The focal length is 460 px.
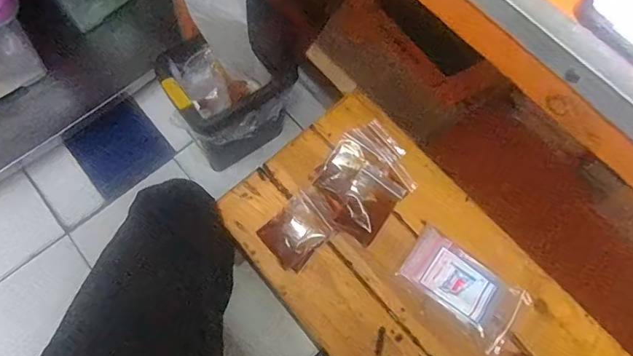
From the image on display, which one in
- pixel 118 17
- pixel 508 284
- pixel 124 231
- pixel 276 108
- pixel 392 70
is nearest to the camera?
pixel 124 231

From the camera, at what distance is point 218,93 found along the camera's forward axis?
847 mm

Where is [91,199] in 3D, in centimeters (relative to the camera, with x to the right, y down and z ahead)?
(-53.6, 5.2, 104.6)

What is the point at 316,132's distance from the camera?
2.223 ft

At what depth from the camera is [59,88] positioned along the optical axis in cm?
107.7

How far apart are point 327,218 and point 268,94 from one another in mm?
352

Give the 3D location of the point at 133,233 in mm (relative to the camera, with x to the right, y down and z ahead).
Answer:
(-232, 70, 566)

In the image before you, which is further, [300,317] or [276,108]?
[276,108]

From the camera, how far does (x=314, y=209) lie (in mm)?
635

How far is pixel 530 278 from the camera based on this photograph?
662 millimetres

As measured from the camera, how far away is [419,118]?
77.7 centimetres

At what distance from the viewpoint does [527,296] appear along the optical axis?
64.3 centimetres

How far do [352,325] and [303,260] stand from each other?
0.102 metres

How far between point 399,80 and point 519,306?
0.373 meters

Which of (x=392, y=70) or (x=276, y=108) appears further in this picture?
(x=276, y=108)

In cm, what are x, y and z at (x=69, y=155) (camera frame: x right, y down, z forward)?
(-59.0, -5.3, 103.7)

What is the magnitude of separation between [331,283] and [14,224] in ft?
2.625

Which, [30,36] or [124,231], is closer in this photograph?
[124,231]

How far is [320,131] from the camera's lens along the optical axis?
0.676 meters

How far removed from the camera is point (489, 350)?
0.615 m

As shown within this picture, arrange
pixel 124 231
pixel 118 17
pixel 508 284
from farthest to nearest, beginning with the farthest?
pixel 118 17
pixel 508 284
pixel 124 231

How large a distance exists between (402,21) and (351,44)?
0.096 meters

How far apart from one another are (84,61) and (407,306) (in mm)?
948
